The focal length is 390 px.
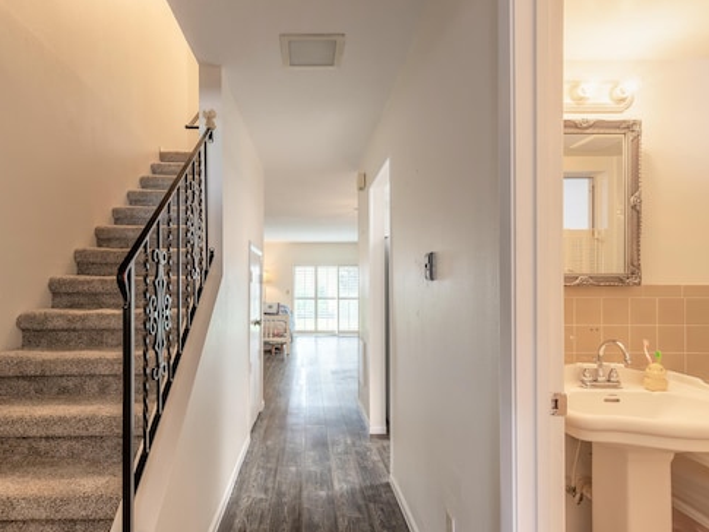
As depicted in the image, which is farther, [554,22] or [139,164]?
[139,164]

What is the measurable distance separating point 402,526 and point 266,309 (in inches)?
299

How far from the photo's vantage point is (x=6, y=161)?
6.20 ft

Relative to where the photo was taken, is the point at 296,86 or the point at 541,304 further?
the point at 296,86

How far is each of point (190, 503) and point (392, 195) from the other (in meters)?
2.12

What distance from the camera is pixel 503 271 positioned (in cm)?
117

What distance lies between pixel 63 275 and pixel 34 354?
27.8 inches

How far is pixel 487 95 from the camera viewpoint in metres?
1.30

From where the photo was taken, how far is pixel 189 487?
158 cm

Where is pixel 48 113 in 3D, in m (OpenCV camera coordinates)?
(-1.85, -0.92, 2.22)

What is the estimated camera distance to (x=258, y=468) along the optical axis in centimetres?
283

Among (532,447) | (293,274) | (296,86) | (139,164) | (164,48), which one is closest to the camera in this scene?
(532,447)

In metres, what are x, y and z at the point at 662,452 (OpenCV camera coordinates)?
(1.07, 0.66, 1.48)

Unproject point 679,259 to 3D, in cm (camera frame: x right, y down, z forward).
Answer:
(150, -2, 202)

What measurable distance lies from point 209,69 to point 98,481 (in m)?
2.25

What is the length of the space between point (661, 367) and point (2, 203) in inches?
126

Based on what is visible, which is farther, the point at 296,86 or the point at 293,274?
the point at 293,274

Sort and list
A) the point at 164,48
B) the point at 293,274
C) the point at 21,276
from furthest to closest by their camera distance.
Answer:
the point at 293,274, the point at 164,48, the point at 21,276

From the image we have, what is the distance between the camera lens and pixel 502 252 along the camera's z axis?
117 centimetres

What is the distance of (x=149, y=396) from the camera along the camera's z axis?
1.73 meters

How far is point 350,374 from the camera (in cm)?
628

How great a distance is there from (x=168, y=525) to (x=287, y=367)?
5.59 m

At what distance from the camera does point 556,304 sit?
1.13m
